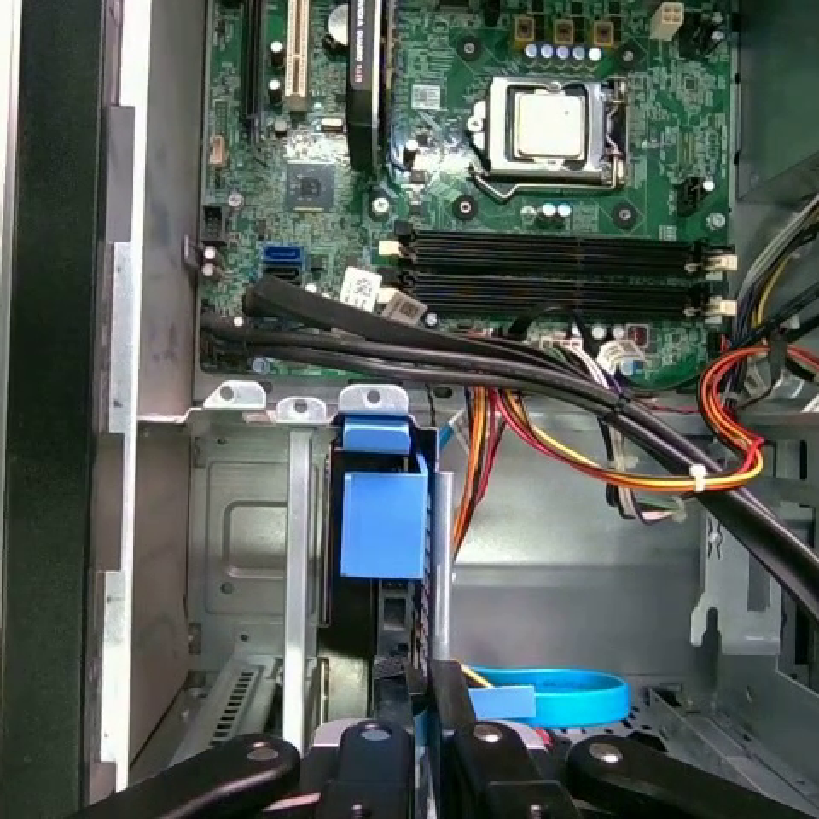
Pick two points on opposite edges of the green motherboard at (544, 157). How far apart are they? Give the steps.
Actual size ≈ 24.6 cm
Edge pixels: (205, 157), (731, 157)
Apparent size = 731 - 205 = 526 px
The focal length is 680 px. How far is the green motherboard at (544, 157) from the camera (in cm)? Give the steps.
Distance from the camera = focal length × actual size / apparent size = 680 × 24.6 / 526 = 31.8 cm
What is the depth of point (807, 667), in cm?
31.9
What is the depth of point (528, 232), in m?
0.31
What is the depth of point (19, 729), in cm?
14.8
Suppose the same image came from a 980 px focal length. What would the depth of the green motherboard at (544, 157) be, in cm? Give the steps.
Distance from the camera = focal length × actual size / apparent size = 980 × 24.6 / 526 = 45.8 cm
